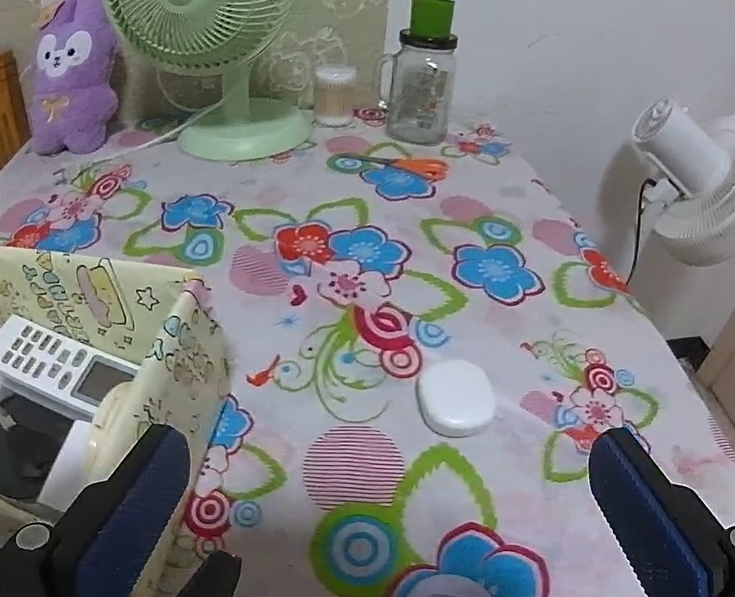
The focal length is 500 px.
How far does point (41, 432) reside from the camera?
240mm

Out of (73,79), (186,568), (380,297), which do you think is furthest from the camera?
(73,79)

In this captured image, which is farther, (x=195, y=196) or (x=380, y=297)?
(x=195, y=196)

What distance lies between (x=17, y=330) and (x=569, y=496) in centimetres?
35.5

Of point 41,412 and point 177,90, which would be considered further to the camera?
point 177,90

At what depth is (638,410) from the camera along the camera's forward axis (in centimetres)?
31.1

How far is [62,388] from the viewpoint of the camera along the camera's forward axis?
250mm

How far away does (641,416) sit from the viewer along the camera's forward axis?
30.6 centimetres

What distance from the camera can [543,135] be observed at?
0.781 m

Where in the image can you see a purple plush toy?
(71, 76)

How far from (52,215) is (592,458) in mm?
539

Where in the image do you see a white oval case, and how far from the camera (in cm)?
[455,397], 29.6 cm

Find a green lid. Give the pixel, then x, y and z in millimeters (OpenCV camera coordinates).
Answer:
[432, 17], at (73, -327, 516)

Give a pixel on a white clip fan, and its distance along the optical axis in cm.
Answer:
(710,190), 64.4 cm

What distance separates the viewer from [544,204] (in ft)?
1.713

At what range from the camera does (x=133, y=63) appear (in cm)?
60.8

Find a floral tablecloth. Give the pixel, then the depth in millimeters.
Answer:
(327, 190), 509 millimeters

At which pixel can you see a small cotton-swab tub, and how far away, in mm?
(336, 96), 624 mm

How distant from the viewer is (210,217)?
0.462m

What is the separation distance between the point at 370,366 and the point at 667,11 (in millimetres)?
790

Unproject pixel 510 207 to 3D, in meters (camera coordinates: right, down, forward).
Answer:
(0.151, -0.096, 0.510)

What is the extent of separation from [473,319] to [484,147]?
0.343 m

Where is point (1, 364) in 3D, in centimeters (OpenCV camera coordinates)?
(-22.3, 4.1, 24.4)
